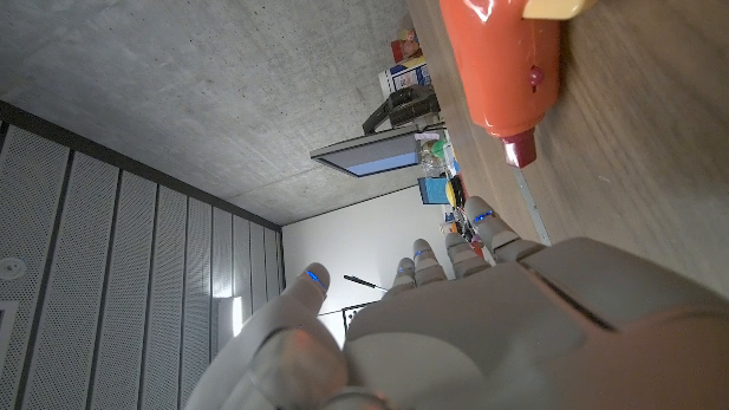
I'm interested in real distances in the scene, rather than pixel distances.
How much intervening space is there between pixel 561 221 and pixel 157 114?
1.57m

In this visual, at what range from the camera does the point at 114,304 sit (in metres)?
1.21

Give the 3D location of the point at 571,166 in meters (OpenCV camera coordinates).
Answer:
(0.133, -0.023, 0.172)

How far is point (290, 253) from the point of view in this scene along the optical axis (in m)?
2.62

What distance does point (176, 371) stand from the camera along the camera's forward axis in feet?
4.55

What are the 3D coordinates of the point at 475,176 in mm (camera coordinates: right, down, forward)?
(178, -41, 426)

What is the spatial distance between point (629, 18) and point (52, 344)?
168.8 centimetres

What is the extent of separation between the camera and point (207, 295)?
1693mm

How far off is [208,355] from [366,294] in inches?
48.39

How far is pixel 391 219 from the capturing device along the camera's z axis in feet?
8.14

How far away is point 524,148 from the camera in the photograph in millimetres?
184

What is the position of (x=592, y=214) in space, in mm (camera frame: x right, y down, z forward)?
(140, 6, 163)

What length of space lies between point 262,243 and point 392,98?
1937 millimetres

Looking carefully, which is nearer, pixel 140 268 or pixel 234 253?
pixel 140 268

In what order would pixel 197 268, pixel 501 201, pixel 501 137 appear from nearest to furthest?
pixel 501 137 < pixel 501 201 < pixel 197 268

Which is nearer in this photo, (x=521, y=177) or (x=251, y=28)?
(x=521, y=177)

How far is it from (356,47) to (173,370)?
176.3 centimetres

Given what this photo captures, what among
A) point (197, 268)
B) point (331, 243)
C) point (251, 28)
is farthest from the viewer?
point (331, 243)

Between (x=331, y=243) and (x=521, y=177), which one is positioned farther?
(x=331, y=243)

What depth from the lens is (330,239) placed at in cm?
256.6

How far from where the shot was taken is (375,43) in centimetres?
112.5

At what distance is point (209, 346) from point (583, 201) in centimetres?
200.5

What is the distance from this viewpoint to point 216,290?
178.0cm
